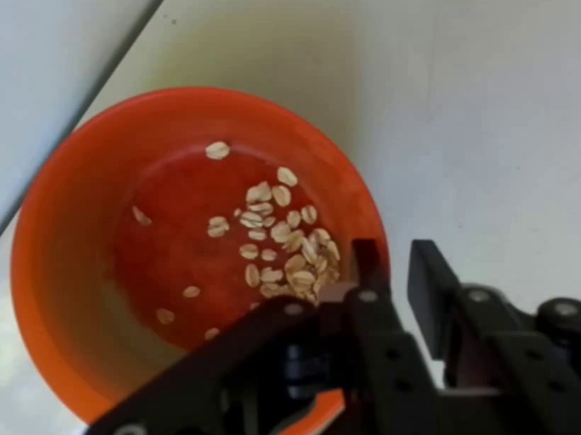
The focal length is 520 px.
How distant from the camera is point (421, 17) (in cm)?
21.5

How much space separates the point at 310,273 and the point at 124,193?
77 millimetres

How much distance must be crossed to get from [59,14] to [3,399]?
0.549 ft

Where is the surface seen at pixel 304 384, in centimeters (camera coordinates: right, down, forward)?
(0.3, 3.9, 12.1)

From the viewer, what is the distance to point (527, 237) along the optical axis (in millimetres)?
232

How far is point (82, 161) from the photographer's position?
171 millimetres

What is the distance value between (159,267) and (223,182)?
0.04 m

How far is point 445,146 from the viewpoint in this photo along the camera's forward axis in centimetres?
22.3

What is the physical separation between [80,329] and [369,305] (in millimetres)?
106

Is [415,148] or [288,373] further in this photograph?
[415,148]

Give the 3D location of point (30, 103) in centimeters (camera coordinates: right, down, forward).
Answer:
(-10.5, -4.6, 21.3)

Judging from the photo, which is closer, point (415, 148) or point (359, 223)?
point (359, 223)

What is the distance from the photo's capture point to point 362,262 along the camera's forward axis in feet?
0.50

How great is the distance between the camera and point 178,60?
21.3 centimetres

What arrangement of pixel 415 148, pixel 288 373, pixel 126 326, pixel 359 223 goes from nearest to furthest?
pixel 288 373
pixel 359 223
pixel 126 326
pixel 415 148

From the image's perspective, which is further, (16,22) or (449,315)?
(16,22)

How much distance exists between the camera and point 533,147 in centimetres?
22.6

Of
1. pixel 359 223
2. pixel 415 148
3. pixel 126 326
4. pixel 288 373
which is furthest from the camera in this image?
pixel 415 148

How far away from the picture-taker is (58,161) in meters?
0.16

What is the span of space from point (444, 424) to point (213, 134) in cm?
14.0

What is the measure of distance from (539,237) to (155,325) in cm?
17.1

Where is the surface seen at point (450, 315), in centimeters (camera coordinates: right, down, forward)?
(4.0, 2.5, 12.9)

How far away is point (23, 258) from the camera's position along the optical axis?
162 mm
